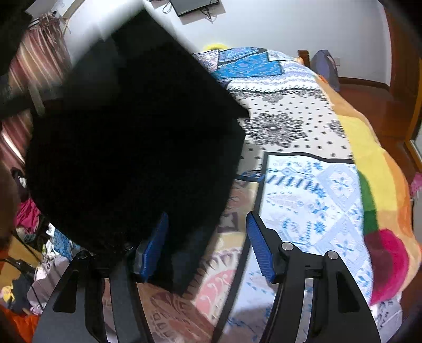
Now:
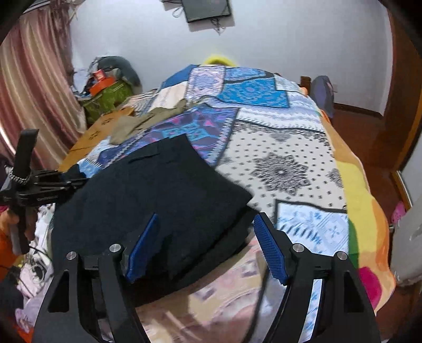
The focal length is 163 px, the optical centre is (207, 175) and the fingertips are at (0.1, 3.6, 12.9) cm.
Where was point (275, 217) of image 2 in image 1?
[263, 169]
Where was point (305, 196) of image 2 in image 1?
[301, 147]
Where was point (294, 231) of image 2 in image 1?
[287, 181]
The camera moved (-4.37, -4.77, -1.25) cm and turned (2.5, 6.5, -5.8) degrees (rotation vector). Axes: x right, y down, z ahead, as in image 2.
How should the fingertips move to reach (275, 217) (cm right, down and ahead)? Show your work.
Match in image 1: (263, 169)
Lens distortion: too large to triangulate
Depth ≈ 18.7 cm
Right of the camera ≈ 8.5 cm
Down from the camera ≈ 5.3 cm
From the fingertips = (right, down, depth) − fingertips = (8.5, 5.3, 18.7) − (0.1, 3.6, 12.9) = (8.4, 1.7, 5.8) cm
Between the fingers? no
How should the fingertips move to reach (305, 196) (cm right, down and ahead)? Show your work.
Match in image 1: (301, 147)
Lens distortion: too large to triangulate
Depth ≈ 20.7 cm
Right of the camera ≈ 14.5 cm
Down from the camera ≈ 3.1 cm
From the fingertips = (right, down, depth) − fingertips = (14.5, 3.1, 20.7) − (0.1, 3.6, 12.9) = (14.4, -0.5, 7.8) cm
Between the fingers? no
